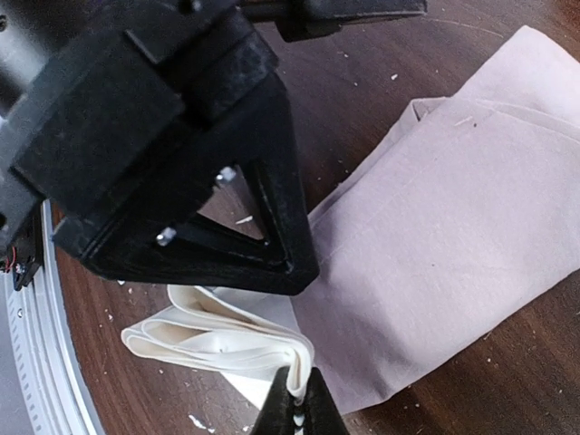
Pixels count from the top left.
The depth of the folded-over waistband near (217,340) is 3.8 in.
As the crow flies, the pink fabric near (453,236) to the folded-over waistband near (217,340) is 3.7 in.
Judging by eye, pixel (498,96) is 4.7 in from the camera.
